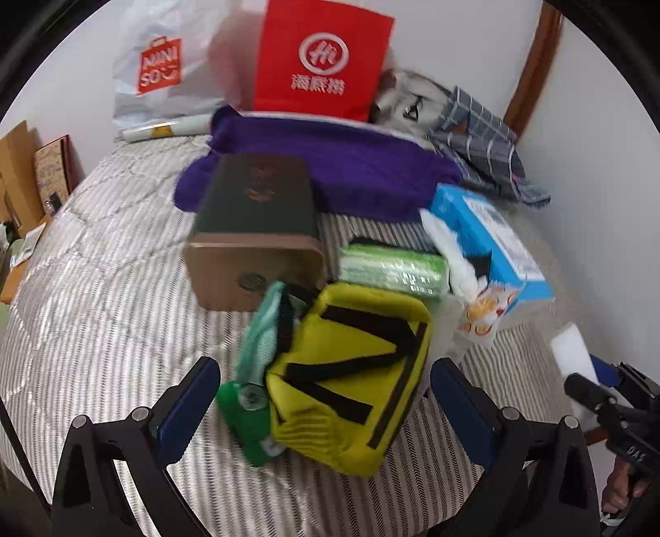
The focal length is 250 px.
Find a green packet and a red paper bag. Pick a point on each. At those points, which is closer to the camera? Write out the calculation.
Green packet: pixel (420, 274), depth ≈ 15.2 cm
Red paper bag: pixel (310, 73), depth ≈ 33.3 cm
Depths: 15.2 < 33.3
Closer: green packet
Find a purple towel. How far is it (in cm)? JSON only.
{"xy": [363, 172], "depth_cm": 32.5}
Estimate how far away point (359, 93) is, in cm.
37.6
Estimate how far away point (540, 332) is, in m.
0.226
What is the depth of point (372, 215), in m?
0.262
